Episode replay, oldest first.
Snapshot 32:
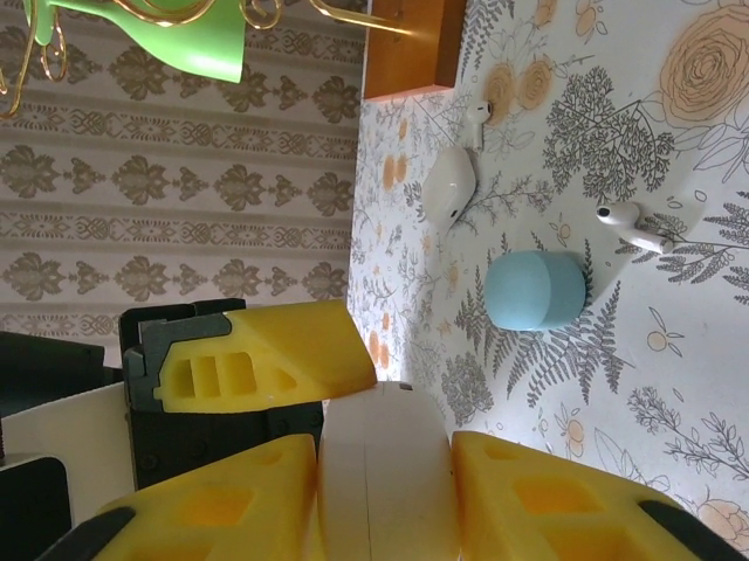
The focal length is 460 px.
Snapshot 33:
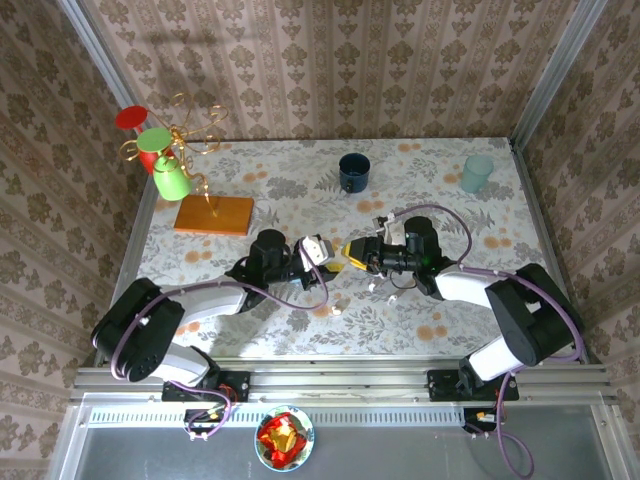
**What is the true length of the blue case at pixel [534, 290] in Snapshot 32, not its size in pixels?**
Approx. 0.055 metres.

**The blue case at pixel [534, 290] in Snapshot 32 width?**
Approx. 0.039 metres.

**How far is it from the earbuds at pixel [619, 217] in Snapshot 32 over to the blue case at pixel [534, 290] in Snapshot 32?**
Approx. 0.050 metres.

